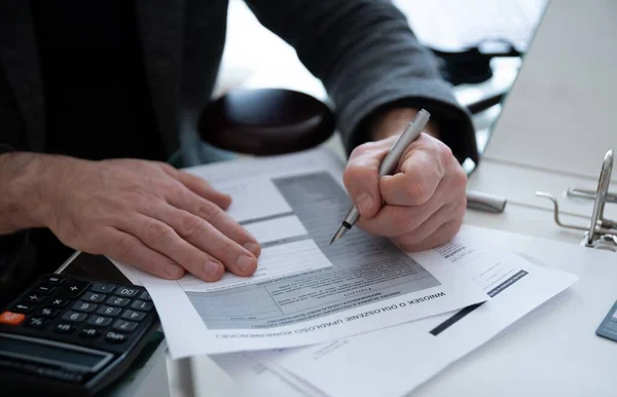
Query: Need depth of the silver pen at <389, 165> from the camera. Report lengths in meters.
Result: Somewhere near 0.575 meters.
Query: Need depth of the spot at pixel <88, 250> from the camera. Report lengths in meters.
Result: Somewhere near 0.564 meters.
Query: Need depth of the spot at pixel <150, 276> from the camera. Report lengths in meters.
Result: Somewhere near 0.546 meters.
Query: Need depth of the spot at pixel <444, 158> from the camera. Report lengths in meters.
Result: Somewhere near 0.577 meters.
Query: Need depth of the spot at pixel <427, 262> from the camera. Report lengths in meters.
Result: Somewhere near 0.570 meters.
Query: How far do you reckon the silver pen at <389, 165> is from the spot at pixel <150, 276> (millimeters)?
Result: About 172 millimeters.
